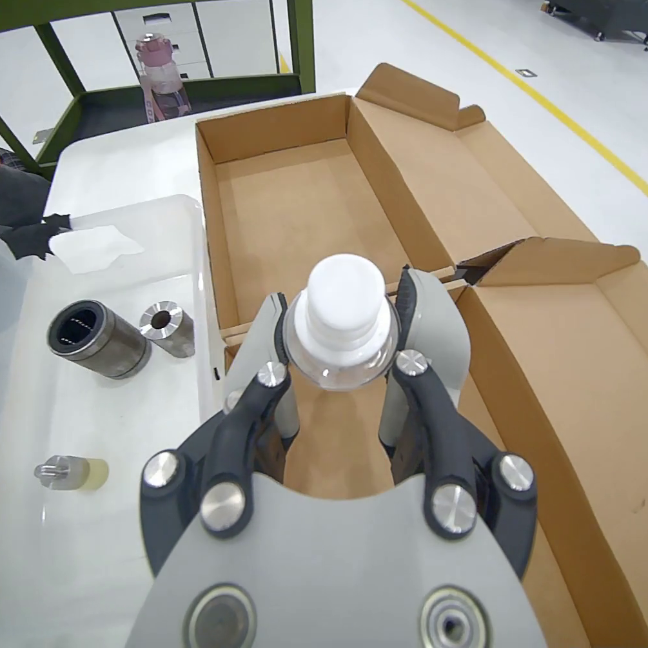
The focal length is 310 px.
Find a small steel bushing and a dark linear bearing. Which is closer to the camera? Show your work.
Small steel bushing: pixel (167, 329), depth ≈ 26.6 cm
Dark linear bearing: pixel (97, 340), depth ≈ 24.1 cm
Depths: 24.1 < 26.6
Closer to the camera: dark linear bearing
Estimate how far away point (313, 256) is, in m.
0.365
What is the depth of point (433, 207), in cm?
32.3
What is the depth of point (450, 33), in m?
2.239
